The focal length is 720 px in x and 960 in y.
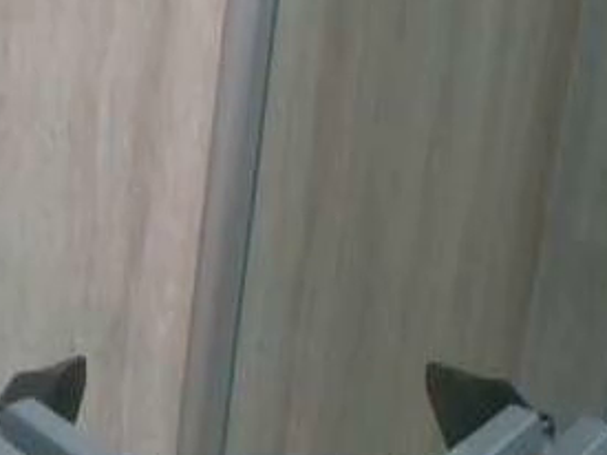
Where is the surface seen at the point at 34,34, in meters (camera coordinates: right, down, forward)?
(-0.216, -0.116, 0.549)

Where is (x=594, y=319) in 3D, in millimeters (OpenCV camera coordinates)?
(197, 46, 526)

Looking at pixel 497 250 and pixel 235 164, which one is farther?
pixel 235 164

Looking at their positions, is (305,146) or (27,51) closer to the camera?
(27,51)

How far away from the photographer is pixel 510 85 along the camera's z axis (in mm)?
558

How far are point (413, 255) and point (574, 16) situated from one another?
185 mm

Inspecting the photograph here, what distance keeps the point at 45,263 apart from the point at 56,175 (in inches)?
2.30

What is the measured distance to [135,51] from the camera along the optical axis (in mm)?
622

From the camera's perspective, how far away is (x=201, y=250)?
28.42 inches

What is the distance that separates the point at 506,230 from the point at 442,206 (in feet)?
0.176

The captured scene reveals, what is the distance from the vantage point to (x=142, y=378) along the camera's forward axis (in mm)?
708

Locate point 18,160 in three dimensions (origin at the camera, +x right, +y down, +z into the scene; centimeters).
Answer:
(-23.3, -4.1, 56.2)

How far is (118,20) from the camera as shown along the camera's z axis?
1.974ft

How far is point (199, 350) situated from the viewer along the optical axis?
73.0 centimetres

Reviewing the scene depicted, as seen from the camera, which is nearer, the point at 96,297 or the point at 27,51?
the point at 27,51

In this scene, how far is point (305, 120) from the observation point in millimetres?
677

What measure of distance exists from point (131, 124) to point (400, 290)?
0.849 ft

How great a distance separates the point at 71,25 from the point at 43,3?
29mm

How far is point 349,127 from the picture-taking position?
64.7cm

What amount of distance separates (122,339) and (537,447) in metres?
0.573

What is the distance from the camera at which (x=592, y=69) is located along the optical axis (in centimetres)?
52.2
